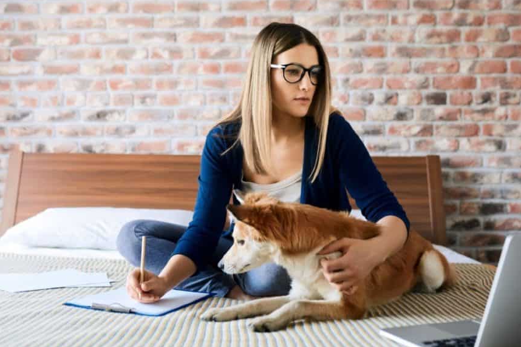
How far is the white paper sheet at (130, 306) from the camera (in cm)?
157.4
